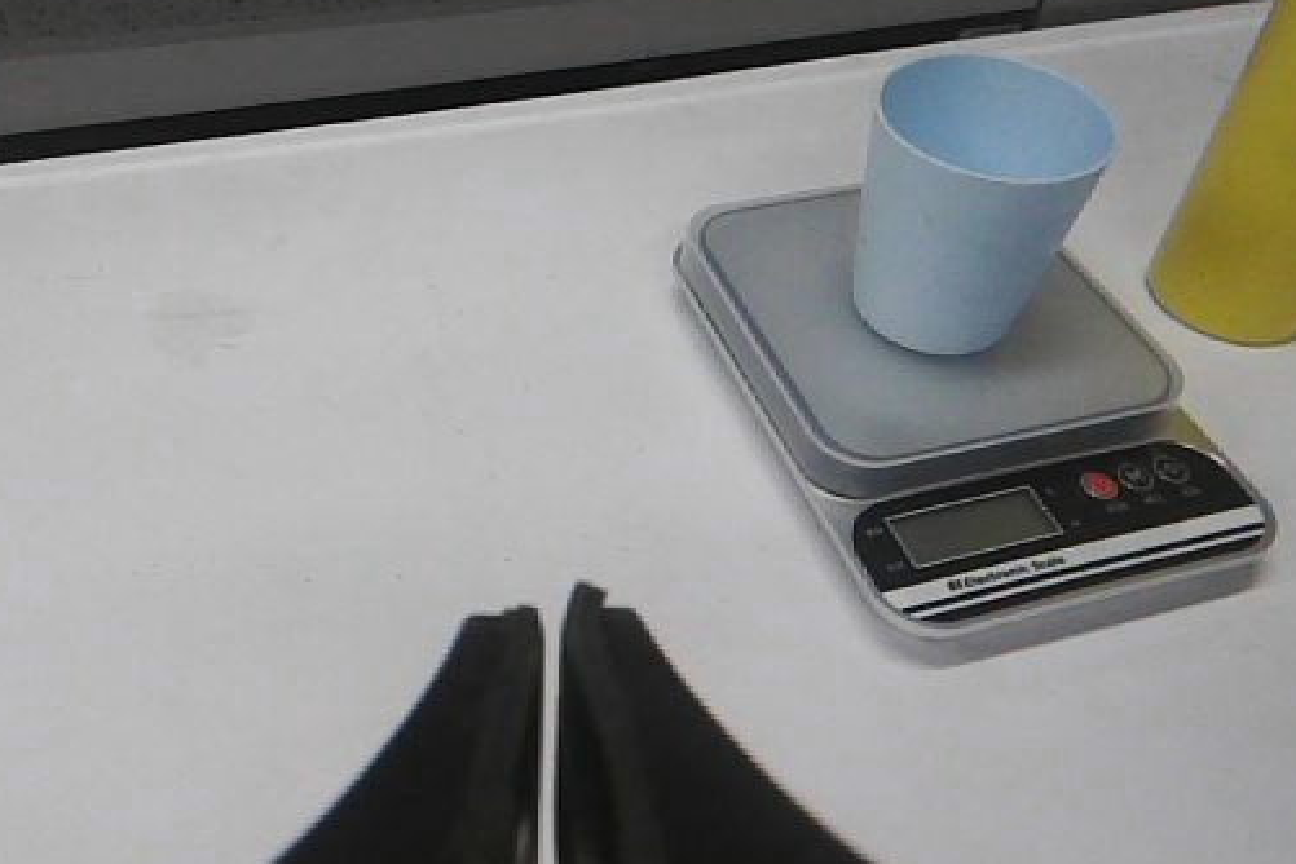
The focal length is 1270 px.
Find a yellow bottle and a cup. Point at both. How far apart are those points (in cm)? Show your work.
Yellow bottle: pixel (1274, 210), depth ≈ 47.4 cm
Cup: pixel (992, 148), depth ≈ 44.3 cm
Gap across the image ≈ 11.6 cm
Depth gap = 47.4 − 44.3 = 3.1 cm
Straight-line distance = √(gap across the image² + depth gap²) = √(11.6² + 3.1²) = 12.0 cm
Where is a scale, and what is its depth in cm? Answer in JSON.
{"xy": [1025, 477], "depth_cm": 43.0}
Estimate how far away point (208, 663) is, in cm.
38.9
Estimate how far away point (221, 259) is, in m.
0.528
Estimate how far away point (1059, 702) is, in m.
0.392
